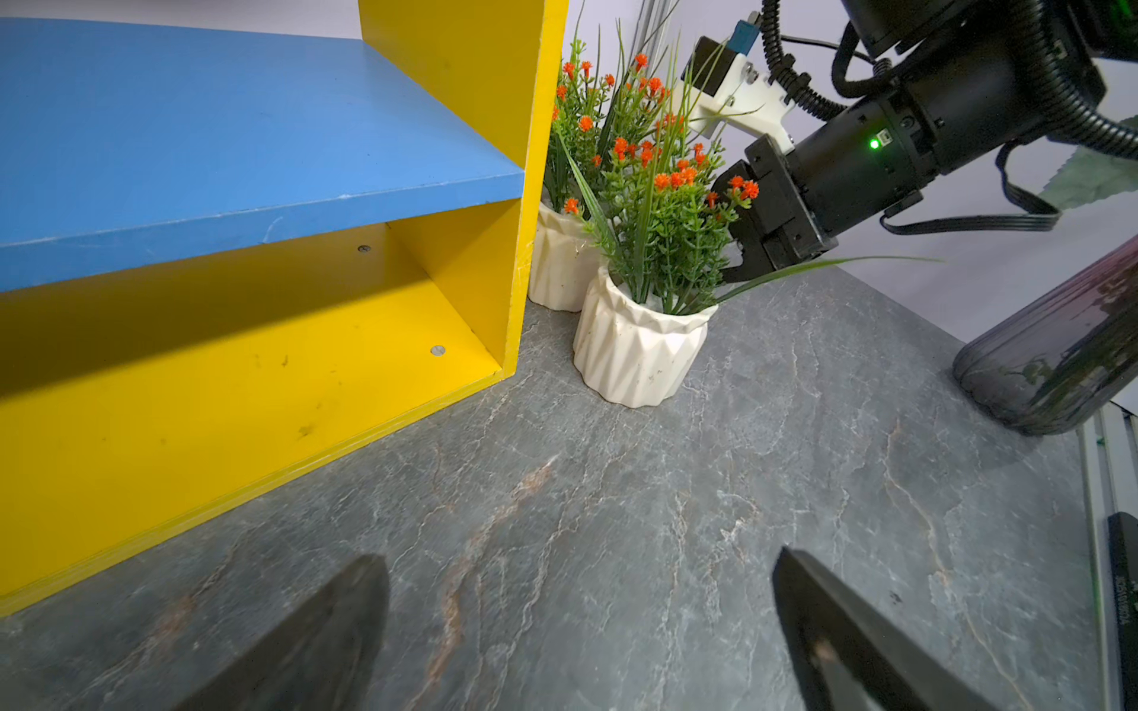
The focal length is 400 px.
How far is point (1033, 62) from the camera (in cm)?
15.7
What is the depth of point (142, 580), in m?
0.174
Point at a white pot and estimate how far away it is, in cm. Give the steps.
Position in the image: (638, 346)
Edge pixels: (578, 324), (691, 363)
Size in the image = sqrt((691 - 578)^2 + (363 - 324)^2) = 120 px
Physical size: about 8.3 cm
Depth = focal length * physical size / size in the image = 400 * 8.3 / 120 = 27.7 cm
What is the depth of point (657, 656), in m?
0.196
